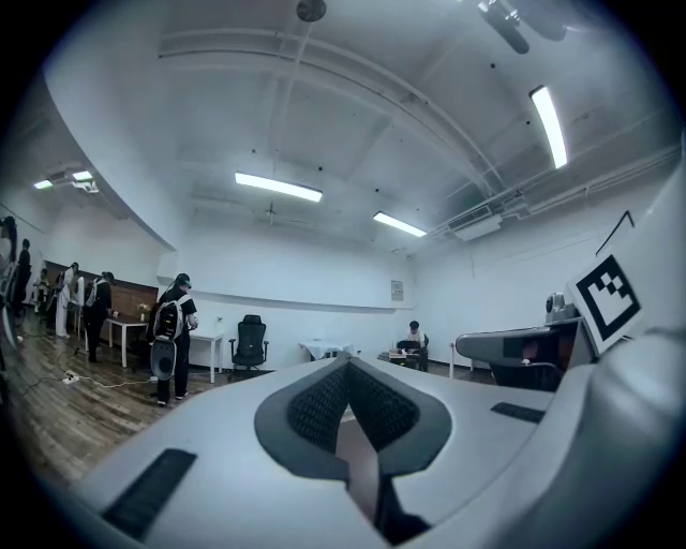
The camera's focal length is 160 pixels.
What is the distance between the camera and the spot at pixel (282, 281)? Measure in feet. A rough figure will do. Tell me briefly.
About 11 feet.

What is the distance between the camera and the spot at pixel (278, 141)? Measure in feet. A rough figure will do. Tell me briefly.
About 5 feet.

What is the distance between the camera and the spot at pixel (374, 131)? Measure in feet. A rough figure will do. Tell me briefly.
About 6 feet.

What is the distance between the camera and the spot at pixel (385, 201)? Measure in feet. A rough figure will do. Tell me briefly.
About 10 feet.

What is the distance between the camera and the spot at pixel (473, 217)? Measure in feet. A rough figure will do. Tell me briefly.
About 8 feet.

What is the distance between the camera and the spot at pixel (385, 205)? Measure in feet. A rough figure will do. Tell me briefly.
About 11 feet.

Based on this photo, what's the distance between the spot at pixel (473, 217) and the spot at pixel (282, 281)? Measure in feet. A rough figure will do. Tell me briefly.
Around 13 feet, point to point.

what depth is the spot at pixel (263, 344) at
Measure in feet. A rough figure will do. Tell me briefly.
The depth is 9 feet.

